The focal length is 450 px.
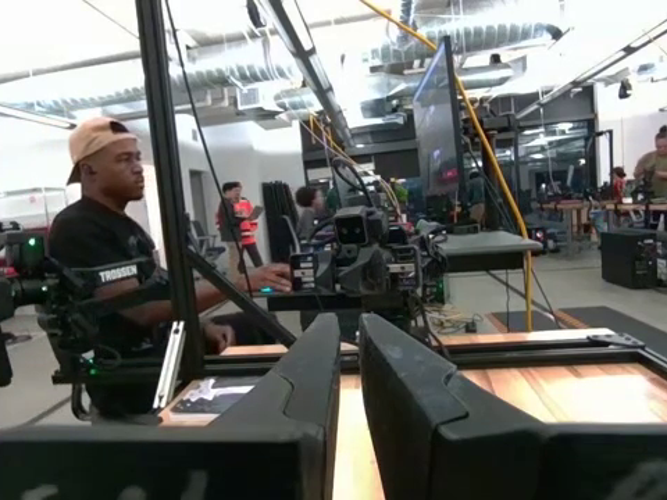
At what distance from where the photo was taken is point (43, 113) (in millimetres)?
4704

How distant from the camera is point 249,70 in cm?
446.5

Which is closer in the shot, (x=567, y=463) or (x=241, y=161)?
(x=567, y=463)

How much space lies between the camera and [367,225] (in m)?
0.62

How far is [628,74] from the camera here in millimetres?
4921

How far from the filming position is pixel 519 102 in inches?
204.53

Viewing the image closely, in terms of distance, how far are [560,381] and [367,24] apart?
4107 mm

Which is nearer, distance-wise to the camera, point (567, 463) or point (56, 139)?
point (567, 463)

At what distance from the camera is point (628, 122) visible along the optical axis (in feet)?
16.41

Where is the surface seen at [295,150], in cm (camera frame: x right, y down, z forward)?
(-45.6, -116.3, 528.4)

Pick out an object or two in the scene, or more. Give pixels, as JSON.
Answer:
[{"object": "seated person", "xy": [127, 278]}]

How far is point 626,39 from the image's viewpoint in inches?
184.10

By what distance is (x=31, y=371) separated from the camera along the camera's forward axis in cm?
339.0

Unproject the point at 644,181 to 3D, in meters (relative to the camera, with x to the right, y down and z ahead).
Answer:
(2.892, -0.641, 4.339)

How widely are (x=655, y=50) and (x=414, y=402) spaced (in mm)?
6099

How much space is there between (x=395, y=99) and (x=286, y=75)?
124.5 centimetres

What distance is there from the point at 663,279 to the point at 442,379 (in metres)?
5.24

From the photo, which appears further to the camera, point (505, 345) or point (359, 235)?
point (505, 345)
